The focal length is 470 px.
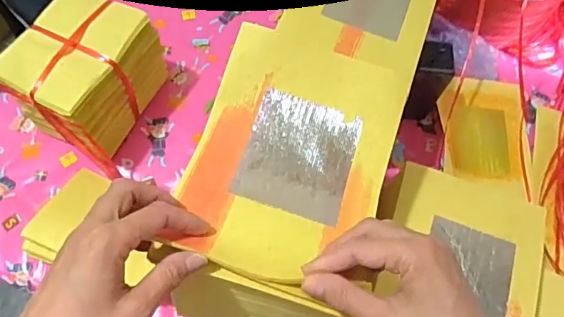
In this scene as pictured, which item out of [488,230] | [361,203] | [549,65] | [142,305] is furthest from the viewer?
[549,65]

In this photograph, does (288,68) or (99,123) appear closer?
(288,68)

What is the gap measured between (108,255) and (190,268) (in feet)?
0.200

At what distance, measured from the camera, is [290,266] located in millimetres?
352

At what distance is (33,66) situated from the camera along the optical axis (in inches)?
21.53

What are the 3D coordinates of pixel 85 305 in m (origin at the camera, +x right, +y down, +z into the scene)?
(-0.113, 0.084, 0.271)

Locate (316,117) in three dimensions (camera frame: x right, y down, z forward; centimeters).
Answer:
(3.1, -3.7, 42.3)

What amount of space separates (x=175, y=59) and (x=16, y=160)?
0.868 ft

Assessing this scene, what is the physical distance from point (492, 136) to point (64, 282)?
626mm

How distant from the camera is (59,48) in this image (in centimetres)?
56.1

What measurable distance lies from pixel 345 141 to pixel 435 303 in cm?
17.2

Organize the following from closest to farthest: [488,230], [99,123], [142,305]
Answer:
[142,305] < [488,230] < [99,123]

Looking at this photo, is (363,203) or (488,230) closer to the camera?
(363,203)

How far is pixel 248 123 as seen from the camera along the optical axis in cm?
41.8

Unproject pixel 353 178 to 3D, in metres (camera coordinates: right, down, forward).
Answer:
(0.062, 0.017, 0.410)

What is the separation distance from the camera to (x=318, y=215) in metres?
0.389

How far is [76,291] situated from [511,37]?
74.9 centimetres

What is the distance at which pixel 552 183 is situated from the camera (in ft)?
2.214

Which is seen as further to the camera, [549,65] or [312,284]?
[549,65]

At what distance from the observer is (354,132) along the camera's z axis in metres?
0.421

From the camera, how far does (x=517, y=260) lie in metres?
0.494

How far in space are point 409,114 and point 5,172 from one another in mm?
576

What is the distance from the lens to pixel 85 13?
58.6 centimetres
